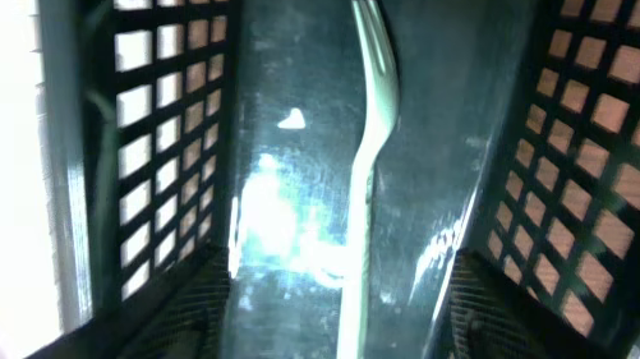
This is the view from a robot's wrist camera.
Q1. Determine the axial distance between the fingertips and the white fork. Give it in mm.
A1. 73

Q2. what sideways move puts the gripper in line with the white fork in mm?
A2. right 13

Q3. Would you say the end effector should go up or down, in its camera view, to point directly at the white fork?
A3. up

